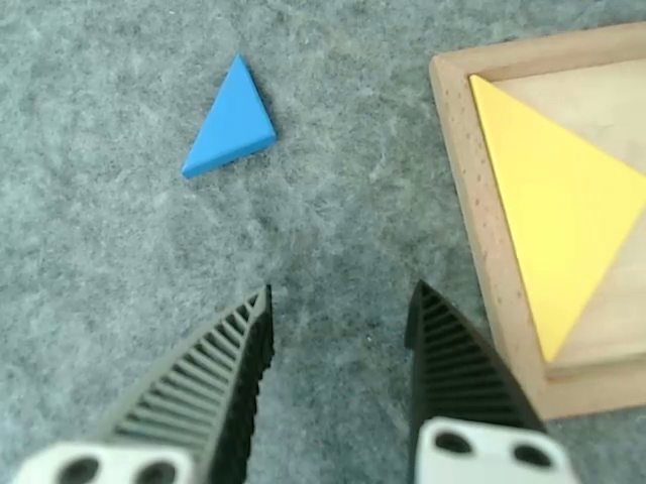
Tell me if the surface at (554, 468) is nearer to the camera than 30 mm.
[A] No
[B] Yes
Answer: [A]
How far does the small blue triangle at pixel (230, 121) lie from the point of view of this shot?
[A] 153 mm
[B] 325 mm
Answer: [A]
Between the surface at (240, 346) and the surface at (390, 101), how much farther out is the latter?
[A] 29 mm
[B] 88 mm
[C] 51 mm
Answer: [C]
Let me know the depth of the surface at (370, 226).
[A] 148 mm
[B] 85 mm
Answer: [A]
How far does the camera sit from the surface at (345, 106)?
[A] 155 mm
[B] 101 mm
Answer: [A]
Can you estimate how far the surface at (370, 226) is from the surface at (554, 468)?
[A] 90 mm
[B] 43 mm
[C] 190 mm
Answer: [A]
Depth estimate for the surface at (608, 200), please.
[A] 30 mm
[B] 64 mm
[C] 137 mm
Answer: [C]
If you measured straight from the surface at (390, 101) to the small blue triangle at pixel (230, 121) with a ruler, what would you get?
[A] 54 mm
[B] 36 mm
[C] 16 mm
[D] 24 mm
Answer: [A]
